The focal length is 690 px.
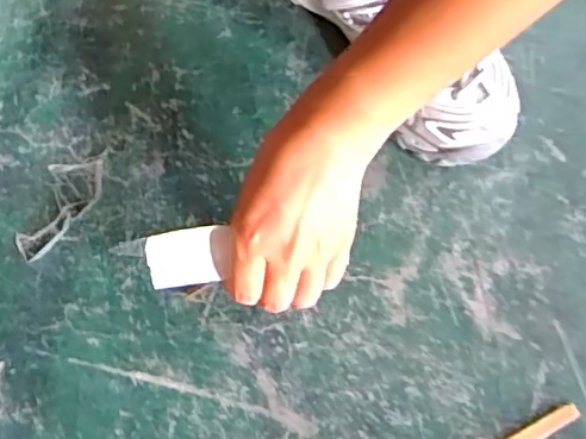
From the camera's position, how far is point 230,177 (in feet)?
1.697

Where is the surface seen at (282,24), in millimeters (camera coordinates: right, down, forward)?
(-10, -167, 585)

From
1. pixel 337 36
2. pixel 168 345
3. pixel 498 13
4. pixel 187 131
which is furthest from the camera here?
pixel 337 36

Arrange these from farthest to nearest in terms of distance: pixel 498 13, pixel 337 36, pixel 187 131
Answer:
pixel 337 36
pixel 187 131
pixel 498 13

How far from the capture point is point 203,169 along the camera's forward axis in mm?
515

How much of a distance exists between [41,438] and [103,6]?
1.119ft

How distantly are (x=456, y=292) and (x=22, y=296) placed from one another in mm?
305

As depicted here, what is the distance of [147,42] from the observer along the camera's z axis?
54.4 centimetres

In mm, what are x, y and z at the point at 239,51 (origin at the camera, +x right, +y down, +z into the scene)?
(-45, -139, 560)

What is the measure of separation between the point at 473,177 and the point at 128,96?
0.900ft

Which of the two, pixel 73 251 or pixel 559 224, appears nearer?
pixel 73 251

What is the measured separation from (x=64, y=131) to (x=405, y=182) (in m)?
0.264

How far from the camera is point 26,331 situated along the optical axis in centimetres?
44.6

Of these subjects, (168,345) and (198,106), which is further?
(198,106)

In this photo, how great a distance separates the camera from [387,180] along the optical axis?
54.0 centimetres

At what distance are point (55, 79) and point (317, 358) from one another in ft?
0.955

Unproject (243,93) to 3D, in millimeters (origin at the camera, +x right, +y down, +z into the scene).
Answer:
(-41, -101, 547)

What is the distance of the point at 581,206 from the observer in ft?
1.843

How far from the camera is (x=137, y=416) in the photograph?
0.440 m

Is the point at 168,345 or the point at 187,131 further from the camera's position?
the point at 187,131

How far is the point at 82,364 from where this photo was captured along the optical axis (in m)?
0.443

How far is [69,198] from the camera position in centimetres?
48.7

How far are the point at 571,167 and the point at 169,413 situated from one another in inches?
14.27
